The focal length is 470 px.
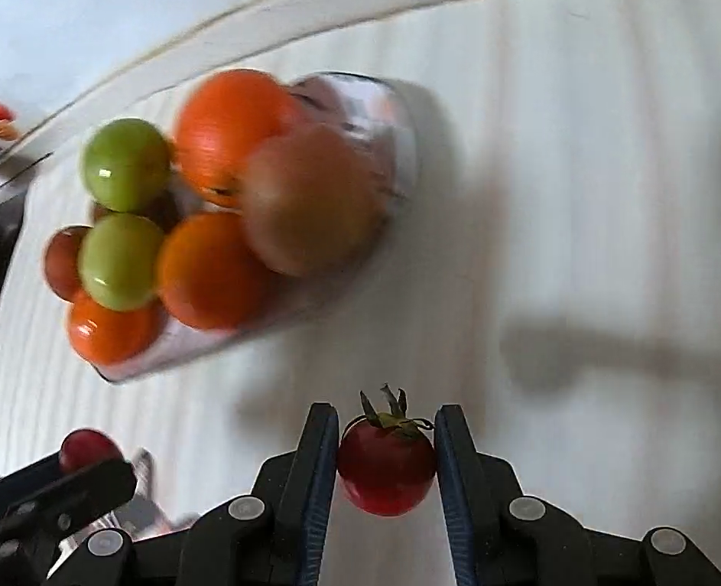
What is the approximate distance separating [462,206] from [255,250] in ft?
0.333

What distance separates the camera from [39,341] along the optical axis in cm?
41.3

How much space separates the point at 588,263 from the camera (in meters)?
0.189

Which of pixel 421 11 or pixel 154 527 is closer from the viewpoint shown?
pixel 154 527

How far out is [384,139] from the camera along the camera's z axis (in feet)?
0.780

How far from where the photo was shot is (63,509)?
0.365 feet

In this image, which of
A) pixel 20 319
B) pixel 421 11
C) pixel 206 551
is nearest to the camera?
pixel 206 551

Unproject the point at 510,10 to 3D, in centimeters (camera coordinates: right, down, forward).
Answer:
(9.3, -18.1, 25.1)

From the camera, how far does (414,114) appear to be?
0.260m

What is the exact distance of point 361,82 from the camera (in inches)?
9.82

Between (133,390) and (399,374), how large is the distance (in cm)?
20.5

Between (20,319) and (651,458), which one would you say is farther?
(20,319)

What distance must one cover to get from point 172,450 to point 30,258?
0.393 m

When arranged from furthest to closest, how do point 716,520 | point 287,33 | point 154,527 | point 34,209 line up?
point 34,209, point 287,33, point 154,527, point 716,520

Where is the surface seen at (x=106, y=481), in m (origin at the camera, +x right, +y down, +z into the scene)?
(-0.088, 0.064, 0.137)

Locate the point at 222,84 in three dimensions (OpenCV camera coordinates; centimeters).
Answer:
(-7.5, -11.1, 22.7)

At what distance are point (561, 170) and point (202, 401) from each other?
0.775 ft

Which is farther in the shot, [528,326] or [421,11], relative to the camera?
[421,11]

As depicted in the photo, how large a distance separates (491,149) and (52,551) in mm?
249

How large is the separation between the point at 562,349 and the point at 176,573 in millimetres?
167

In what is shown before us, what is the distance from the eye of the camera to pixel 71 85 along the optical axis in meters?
0.439

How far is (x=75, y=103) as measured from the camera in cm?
47.0

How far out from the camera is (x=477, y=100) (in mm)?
242
